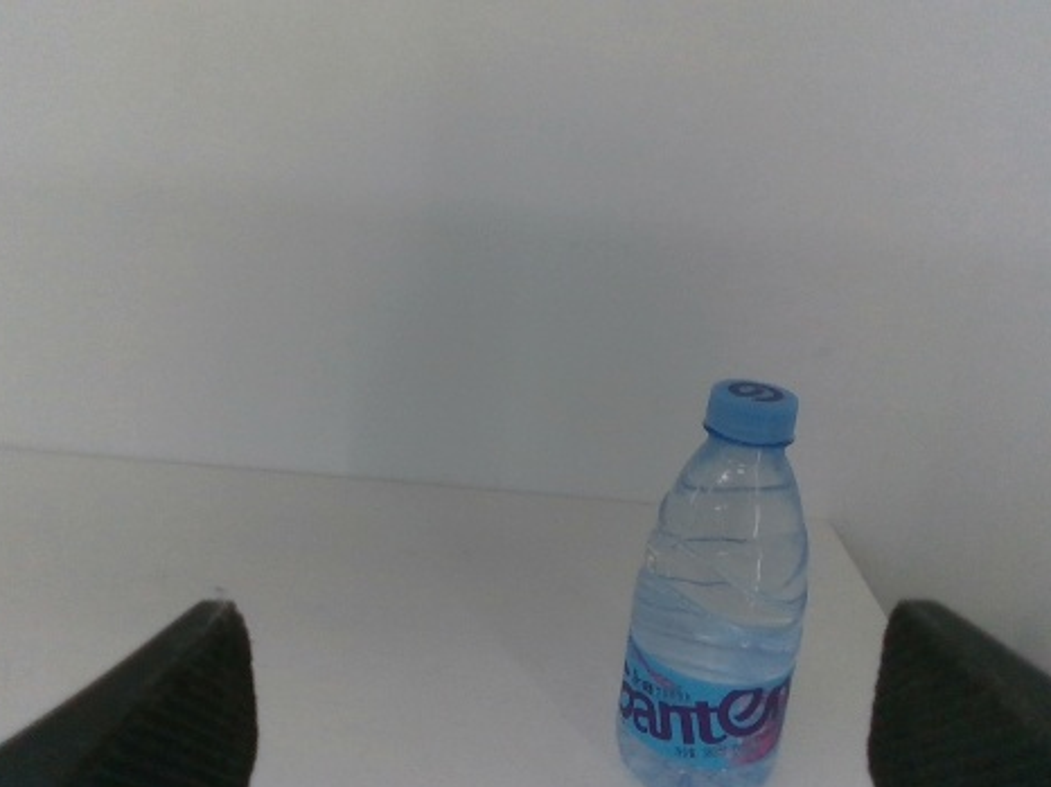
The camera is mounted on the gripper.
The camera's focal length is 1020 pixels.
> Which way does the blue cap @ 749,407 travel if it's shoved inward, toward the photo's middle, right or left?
left
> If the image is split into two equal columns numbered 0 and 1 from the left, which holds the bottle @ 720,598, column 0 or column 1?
column 1
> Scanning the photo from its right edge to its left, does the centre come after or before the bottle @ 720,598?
after
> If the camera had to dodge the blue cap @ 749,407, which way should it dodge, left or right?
left
